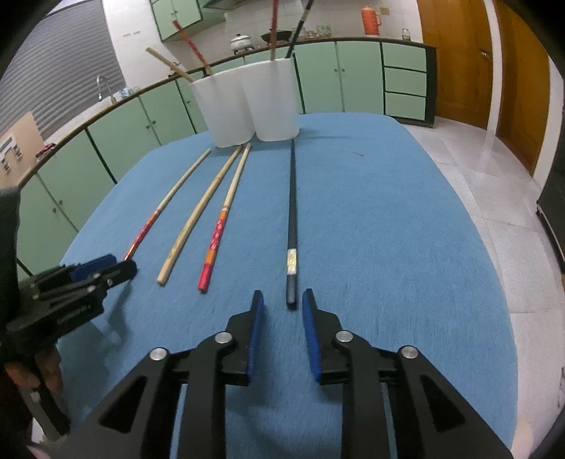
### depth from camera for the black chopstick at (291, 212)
17.5 cm.

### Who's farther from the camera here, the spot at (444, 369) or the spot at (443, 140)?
The spot at (443, 140).

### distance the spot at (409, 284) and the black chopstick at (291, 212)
10.5 cm.

